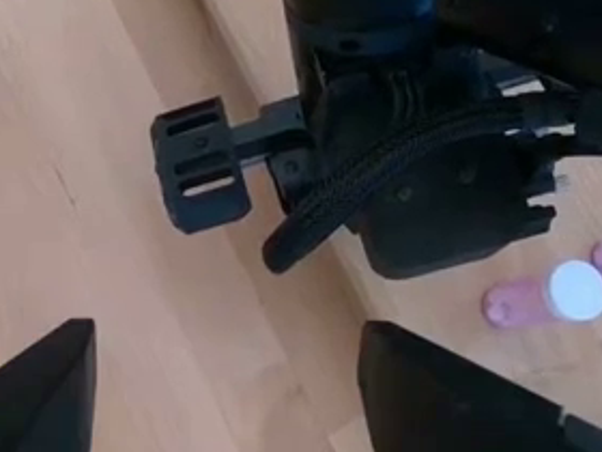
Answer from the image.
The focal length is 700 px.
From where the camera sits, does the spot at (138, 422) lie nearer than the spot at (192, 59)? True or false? True
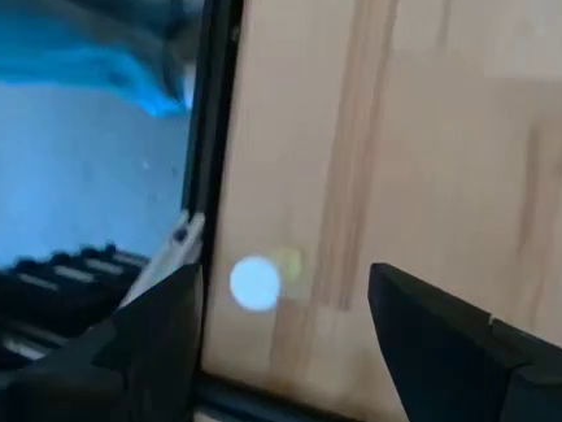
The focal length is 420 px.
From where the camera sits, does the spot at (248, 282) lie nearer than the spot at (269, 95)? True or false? True
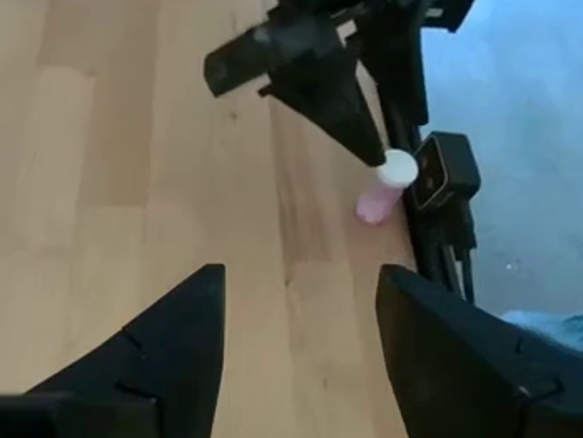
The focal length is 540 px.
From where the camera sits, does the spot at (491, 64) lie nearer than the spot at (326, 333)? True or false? False
